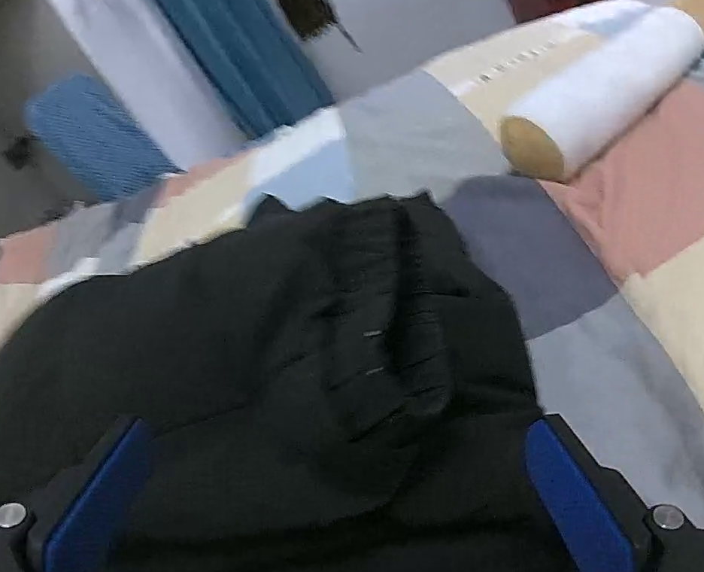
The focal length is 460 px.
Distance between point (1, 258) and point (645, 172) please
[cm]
approximately 116 centimeters
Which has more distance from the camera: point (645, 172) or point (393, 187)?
point (393, 187)
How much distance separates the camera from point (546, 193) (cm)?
approximately 35 centimeters
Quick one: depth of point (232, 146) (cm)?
approximately 193 centimeters
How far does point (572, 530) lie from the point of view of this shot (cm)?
approximately 8 centimeters
